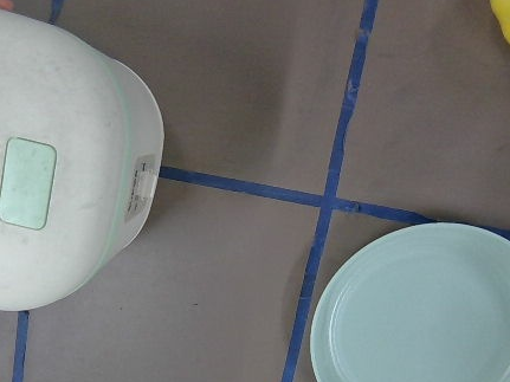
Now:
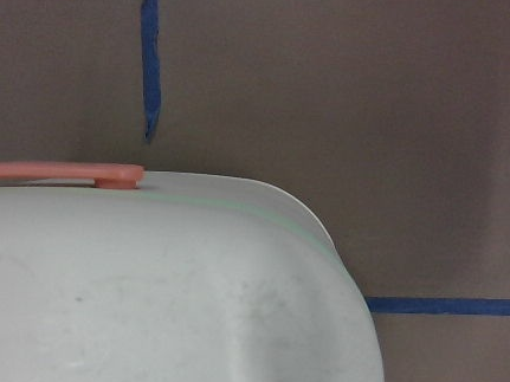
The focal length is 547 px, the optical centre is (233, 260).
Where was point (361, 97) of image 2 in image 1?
[203, 22]
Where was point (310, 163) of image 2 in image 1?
[163, 64]
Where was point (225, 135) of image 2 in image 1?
[106, 32]
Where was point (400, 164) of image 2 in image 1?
[224, 76]
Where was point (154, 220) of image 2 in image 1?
out of view
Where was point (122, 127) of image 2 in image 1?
[33, 12]
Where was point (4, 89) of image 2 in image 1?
out of view
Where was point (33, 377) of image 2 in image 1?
out of view
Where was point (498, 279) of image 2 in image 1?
[281, 172]
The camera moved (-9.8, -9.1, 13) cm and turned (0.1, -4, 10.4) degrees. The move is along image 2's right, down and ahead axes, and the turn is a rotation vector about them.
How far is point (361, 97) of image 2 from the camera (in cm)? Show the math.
In image 1: (203, 22)
Lens distortion: small
Corrected for the turn = (203, 22) rotated by (-0.1, 4, -10.4) degrees = (199, 30)
Disparity in x = 199 − 361 = -162 px
Pixels from centre = 199 − 233 = -34 px
Depth = (focal length × move right − pixels from centre × move ahead) / disparity = (547 × (-9.8) − (-34) × 13) / (-162) = (-5360.6 − (-442)) / (-162) = -4918.6 / (-162) = 30.4 cm
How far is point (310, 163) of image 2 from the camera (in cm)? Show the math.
In image 1: (163, 64)
Lens distortion: small
Corrected for the turn = (163, 64) rotated by (-0.1, 4, -10.4) degrees = (168, 79)
Disparity in x = 168 − 310 = -142 px
Pixels from centre = 168 − 233 = -65 px
Depth = (focal length × move right − pixels from centre × move ahead) / disparity = (547 × (-9.8) − (-65) × 13) / (-142) = (-5360.6 − (-845)) / (-142) = -4515.6 / (-142) = 31.8 cm
